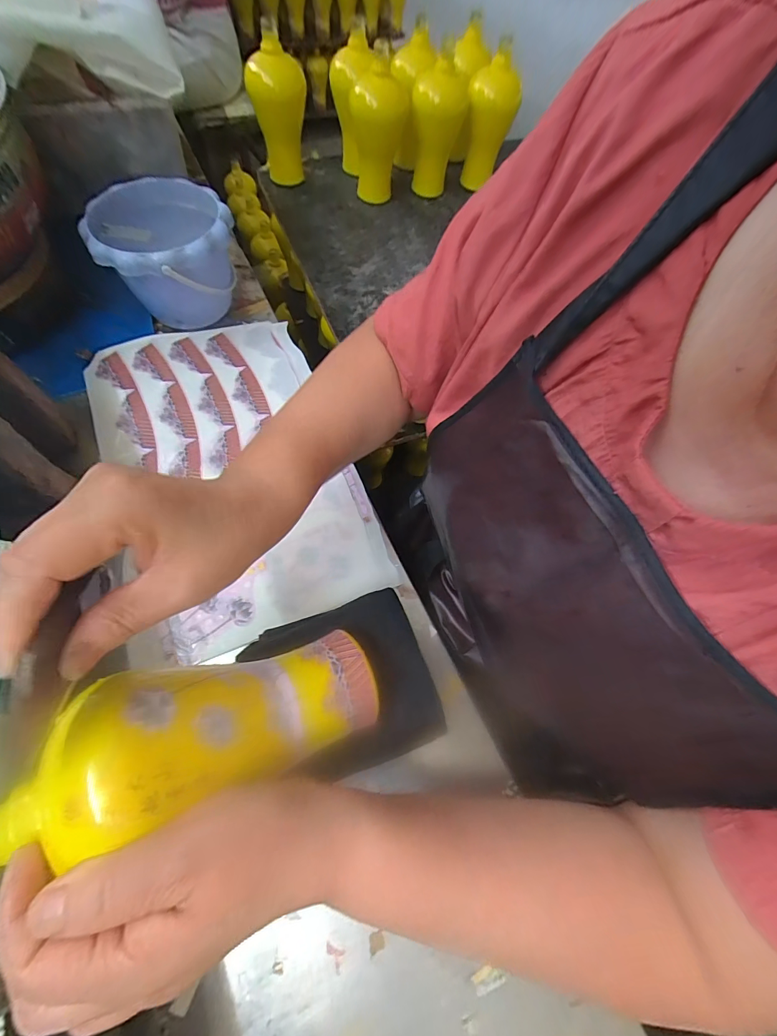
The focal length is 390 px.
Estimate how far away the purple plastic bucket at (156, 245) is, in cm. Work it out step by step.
Opposite edges: (78, 230), (233, 230)
Actual size: about 19.5 cm
Size in pixels = 233 - 78 = 155 px
Distance = focal length * actual size / size in pixels = 390 * 19.5 / 155 = 49.1 cm
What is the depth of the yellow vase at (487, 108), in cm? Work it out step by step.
Opposite edges: (499, 44), (487, 180)
Actual size: about 27.5 cm
Size in pixels = sqrt((499 - 487)^2 + (180 - 44)^2) = 137 px
Distance = focal length * actual size / size in pixels = 390 * 27.5 / 137 = 78.3 cm
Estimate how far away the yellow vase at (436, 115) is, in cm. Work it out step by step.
Opposite edges: (440, 52), (439, 196)
Actual size: about 29.4 cm
Size in pixels = sqrt((440 - 439)^2 + (196 - 52)^2) = 144 px
Distance = focal length * actual size / size in pixels = 390 * 29.4 / 144 = 79.6 cm
